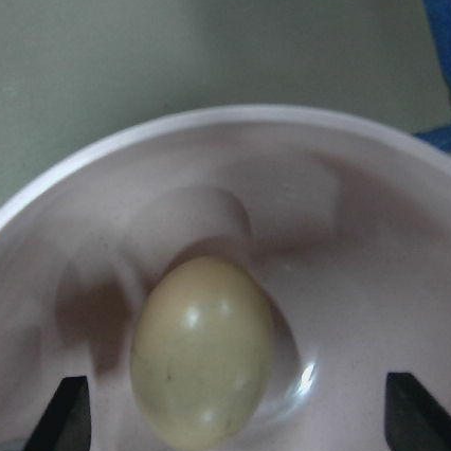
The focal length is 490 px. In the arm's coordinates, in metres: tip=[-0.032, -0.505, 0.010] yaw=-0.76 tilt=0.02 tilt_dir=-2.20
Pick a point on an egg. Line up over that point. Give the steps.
Egg: at (201, 350)
Spot straight below the gripper: (233, 388)
Error right in the image ≈ -0.011 m
Error up in the image ≈ 0.021 m
Image right, in the arm's axes = (cos(yaw), sin(yaw)) = (cos(-0.76), sin(-0.76)) = (0.725, -0.689)
Image up, in the arm's axes = (-sin(yaw), cos(yaw)) = (0.689, 0.725)
Move = error right × image right + error up × image up = -0.011 × (0.725, -0.689) + 0.021 × (0.689, 0.725) = (0.006, 0.023) m
Goal = tip + move = (-0.032, -0.505) + (0.006, 0.023) = (-0.026, -0.482) m
Distance to move = √(0.006² + 0.023²) = 0.024 m
Lined up before moving (within 0.02 m)? 0.024 ≥ 0.02, so no
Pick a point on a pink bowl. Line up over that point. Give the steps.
Pink bowl: at (362, 221)
Spot straight below the gripper: (233, 388)
Error right in the image ≈ 0.043 m
Error up in the image ≈ 0.053 m
Image right, in the arm's axes = (cos(yaw), sin(yaw)) = (cos(-0.76), sin(-0.76)) = (0.725, -0.689)
Image up, in the arm's axes = (-sin(yaw), cos(yaw)) = (0.689, 0.725)
Move = error right × image right + error up × image up = 0.043 × (0.725, -0.689) + 0.053 × (0.689, 0.725) = (0.068, 0.009) m
Goal = tip + move = (-0.032, -0.505) + (0.068, 0.009) = (0.036, -0.496) m
Distance to move = √(0.068² + 0.009²) = 0.069 m
Lined up before moving (within 0.02 m)? 0.069 ≥ 0.02, so no
